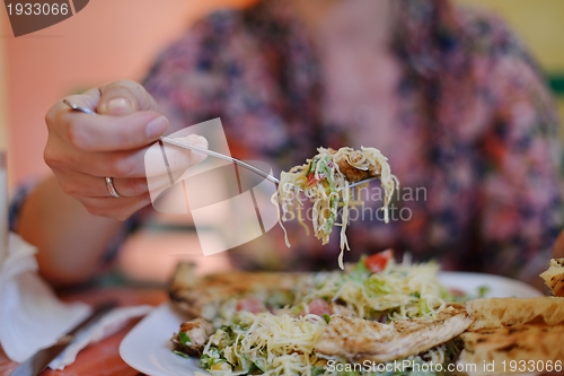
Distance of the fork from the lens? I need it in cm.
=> 37.9
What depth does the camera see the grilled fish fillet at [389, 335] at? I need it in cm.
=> 36.2
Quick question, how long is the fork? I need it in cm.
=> 19.0
